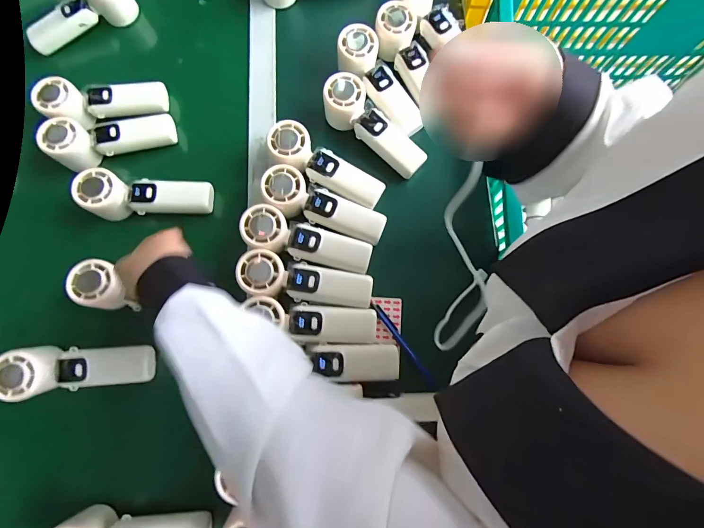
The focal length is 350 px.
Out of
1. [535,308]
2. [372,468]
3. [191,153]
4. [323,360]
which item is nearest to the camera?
[535,308]

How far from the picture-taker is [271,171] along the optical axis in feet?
1.451

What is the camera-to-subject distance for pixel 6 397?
0.398m

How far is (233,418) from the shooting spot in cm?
22.8

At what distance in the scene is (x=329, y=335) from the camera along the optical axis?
427 millimetres

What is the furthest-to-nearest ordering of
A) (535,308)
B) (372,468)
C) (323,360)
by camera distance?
1. (323,360)
2. (372,468)
3. (535,308)

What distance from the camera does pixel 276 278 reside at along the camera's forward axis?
0.421 m

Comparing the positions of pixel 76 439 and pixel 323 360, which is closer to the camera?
pixel 323 360

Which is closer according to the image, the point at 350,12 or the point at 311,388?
the point at 311,388

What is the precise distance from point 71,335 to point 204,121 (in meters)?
0.423

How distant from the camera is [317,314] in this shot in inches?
16.93

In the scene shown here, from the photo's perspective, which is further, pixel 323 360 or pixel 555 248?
pixel 323 360

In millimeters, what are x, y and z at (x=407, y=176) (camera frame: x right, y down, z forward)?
(77, -122, 484)

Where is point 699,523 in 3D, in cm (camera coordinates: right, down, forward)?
(10.3, 7.7, 10.4)

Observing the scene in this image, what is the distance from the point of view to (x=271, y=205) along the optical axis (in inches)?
17.15

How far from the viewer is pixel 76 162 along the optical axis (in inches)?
19.13

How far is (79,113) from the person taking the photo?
50.3cm

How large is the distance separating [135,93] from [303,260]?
0.355 metres

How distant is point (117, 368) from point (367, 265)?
1.108ft

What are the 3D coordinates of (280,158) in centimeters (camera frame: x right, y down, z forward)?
(-9.2, -13.7, 45.1)

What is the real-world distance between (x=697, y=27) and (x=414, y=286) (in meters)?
0.652

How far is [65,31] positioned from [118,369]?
52.4 centimetres

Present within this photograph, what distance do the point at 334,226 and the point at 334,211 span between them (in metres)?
0.020
